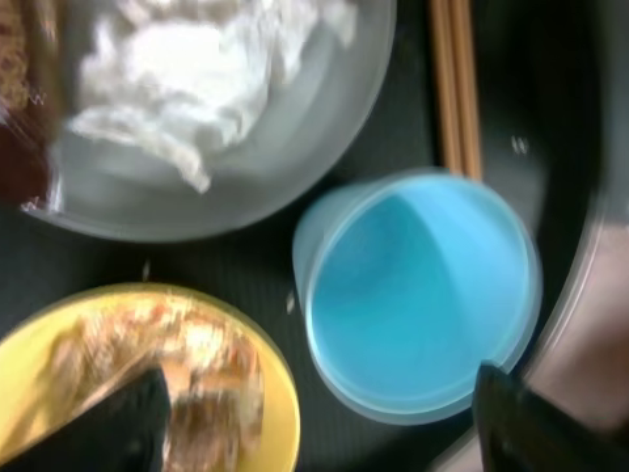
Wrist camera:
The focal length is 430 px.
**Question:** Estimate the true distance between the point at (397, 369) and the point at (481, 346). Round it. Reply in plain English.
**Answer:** 3 cm or so.

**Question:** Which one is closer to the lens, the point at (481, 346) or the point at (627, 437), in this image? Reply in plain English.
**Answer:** I'd say the point at (481, 346).

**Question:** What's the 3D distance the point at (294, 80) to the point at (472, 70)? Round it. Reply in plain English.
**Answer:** My estimate is 9 cm.

